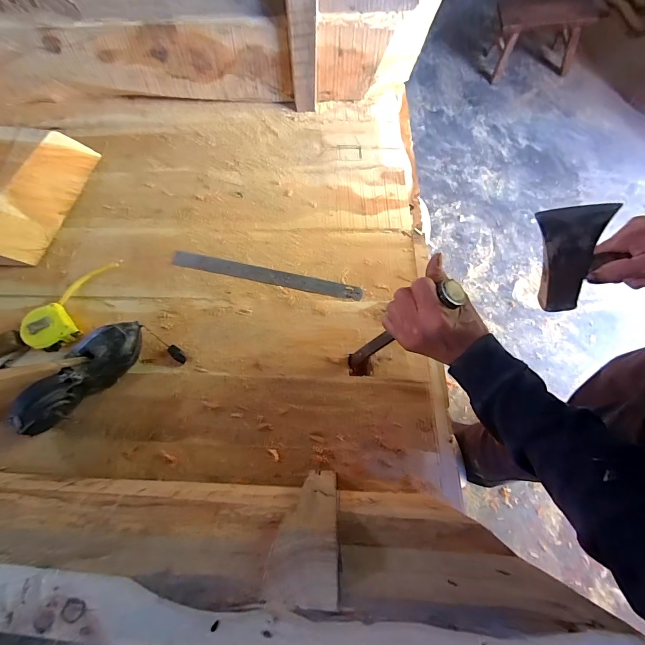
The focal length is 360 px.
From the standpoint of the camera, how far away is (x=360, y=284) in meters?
0.629

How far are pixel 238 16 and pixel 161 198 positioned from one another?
0.350 meters

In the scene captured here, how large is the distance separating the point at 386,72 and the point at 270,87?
0.242 m

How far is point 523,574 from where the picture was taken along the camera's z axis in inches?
12.71

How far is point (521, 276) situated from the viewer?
1375 millimetres

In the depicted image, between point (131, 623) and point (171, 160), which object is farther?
point (171, 160)

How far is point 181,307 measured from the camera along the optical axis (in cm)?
60.0

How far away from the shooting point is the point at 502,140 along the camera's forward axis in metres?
1.662

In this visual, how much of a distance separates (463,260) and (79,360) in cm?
132.1

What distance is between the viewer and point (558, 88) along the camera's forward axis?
1809mm

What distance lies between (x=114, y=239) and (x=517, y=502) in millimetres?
1280

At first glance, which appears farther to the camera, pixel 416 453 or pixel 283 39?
pixel 283 39

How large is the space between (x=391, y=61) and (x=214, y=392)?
73.0 cm

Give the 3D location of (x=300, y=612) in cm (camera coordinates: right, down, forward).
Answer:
(-1.7, 21.7, 27.0)

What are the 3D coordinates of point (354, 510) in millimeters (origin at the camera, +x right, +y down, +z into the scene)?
(36, 213, 407)

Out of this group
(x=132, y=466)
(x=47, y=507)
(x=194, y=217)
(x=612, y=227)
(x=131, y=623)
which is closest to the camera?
(x=131, y=623)

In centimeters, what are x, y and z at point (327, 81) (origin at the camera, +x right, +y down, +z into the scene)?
(1.1, -49.5, 73.7)

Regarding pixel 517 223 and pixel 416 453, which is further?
pixel 517 223

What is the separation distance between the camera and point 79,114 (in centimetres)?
78.6

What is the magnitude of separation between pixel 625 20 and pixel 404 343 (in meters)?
2.632

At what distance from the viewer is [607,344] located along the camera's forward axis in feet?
4.047

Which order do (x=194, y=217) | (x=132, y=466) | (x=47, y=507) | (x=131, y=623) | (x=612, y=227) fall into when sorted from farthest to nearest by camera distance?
(x=612, y=227), (x=194, y=217), (x=132, y=466), (x=47, y=507), (x=131, y=623)

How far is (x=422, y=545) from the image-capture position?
363 mm
